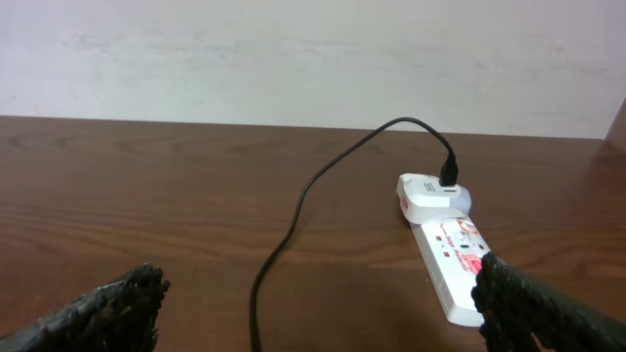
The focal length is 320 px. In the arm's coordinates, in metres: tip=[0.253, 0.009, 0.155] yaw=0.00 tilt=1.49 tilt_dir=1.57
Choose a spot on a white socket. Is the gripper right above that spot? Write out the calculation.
White socket: pixel (450, 248)
Where the gripper would land: below the picture
Offset right in the picture ~ 0.137 m
Offset up in the picture ~ 0.168 m
Picture right, in the arm's axes = (cos(yaw), sin(yaw)) = (cos(0.00), sin(0.00)) = (1.000, 0.000)
Picture up, in the arm's axes = (-sin(yaw), cos(yaw)) = (0.000, 1.000)
Move = offset right * picture right + offset up * picture up = 0.137 * (1.000, 0.000) + 0.168 * (0.000, 1.000) = (0.137, 0.168) m
New position = tip + move = (0.253, 0.009) + (0.137, 0.168) = (0.390, 0.177) m
Length of the move = sqrt(0.137**2 + 0.168**2) = 0.217 m
Lined up (within 0.02 m)? 0.217 >= 0.02, so no
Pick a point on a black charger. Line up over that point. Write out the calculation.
Black charger: pixel (448, 173)
Where the gripper would land: below the picture
Offset right in the picture ~ 0.146 m
Offset up in the picture ~ 0.229 m
Picture right, in the arm's axes = (cos(yaw), sin(yaw)) = (cos(0.00), sin(0.00)) = (1.000, 0.000)
Picture up, in the arm's axes = (-sin(yaw), cos(yaw)) = (0.000, 1.000)
Move = offset right * picture right + offset up * picture up = 0.146 * (1.000, 0.000) + 0.229 * (0.000, 1.000) = (0.146, 0.229) m
New position = tip + move = (0.253, 0.009) + (0.146, 0.229) = (0.399, 0.238) m
Length of the move = sqrt(0.146**2 + 0.229**2) = 0.272 m
Already lined up (within 0.02 m)? 0.272 >= 0.02, so no
